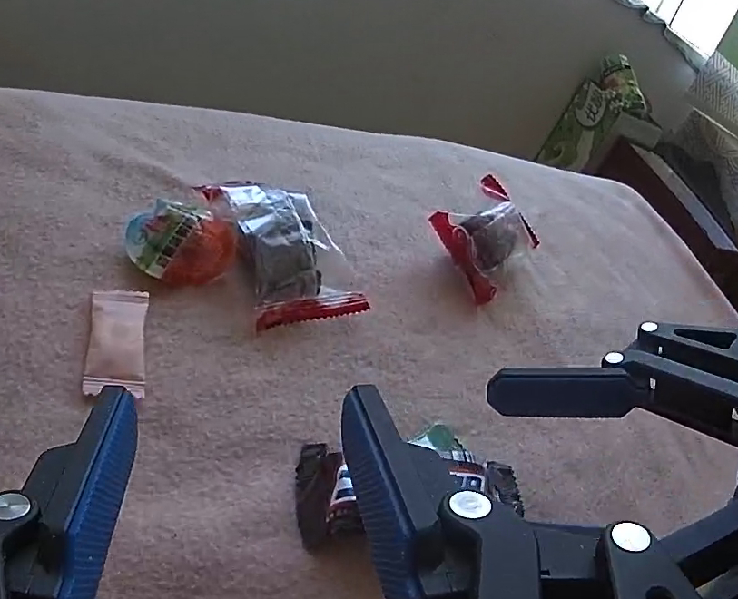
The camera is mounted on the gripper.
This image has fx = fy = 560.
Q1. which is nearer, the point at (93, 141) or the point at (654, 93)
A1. the point at (93, 141)

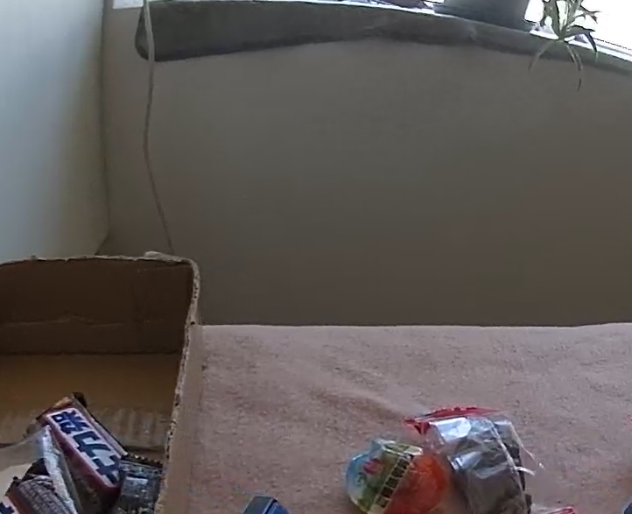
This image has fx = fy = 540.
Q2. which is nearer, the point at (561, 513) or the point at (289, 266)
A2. the point at (561, 513)

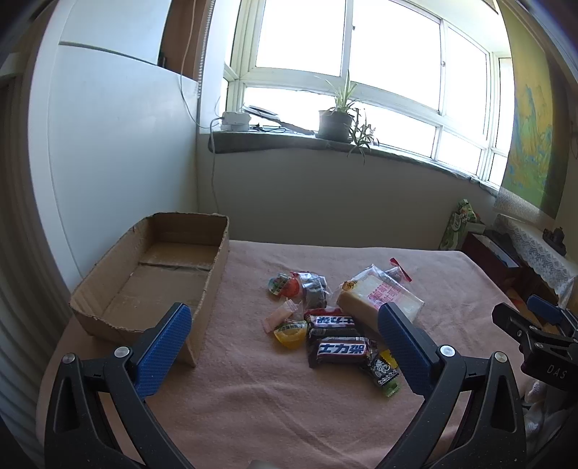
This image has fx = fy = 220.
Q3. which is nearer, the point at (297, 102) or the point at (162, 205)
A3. the point at (162, 205)

